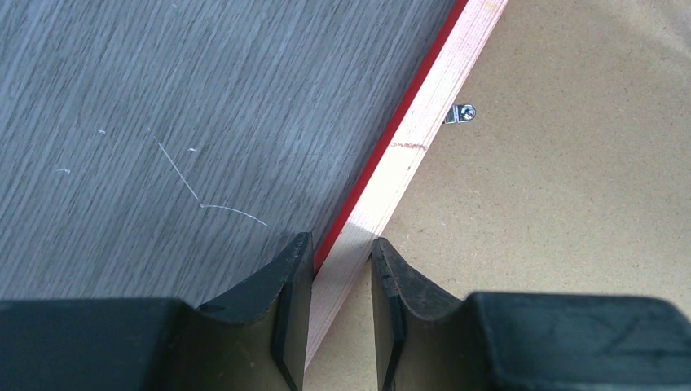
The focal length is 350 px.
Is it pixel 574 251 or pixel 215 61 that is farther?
pixel 574 251

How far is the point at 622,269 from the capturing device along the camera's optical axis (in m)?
0.175

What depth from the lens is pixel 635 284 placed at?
0.177 meters

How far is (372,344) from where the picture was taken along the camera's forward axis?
15.8 cm

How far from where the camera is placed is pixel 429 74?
0.139 metres

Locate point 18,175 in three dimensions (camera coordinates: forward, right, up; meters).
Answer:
(0.136, -0.128, 0.009)

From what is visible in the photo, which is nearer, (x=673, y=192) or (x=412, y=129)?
(x=412, y=129)

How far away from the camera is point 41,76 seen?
13.4 cm

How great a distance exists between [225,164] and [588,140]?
0.547 feet

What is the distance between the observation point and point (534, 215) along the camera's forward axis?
164 mm

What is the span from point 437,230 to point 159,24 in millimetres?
143

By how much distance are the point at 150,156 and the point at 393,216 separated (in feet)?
0.343

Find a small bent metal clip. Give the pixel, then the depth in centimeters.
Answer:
[461, 113], 15.2 centimeters

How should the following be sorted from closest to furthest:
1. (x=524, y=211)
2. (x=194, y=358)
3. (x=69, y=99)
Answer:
(x=194, y=358) < (x=69, y=99) < (x=524, y=211)

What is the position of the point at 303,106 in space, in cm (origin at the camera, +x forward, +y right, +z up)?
(15.1, -1.8, 3.9)

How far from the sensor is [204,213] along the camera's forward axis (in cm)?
14.9

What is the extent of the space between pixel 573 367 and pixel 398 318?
3.4 cm

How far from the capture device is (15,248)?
139mm
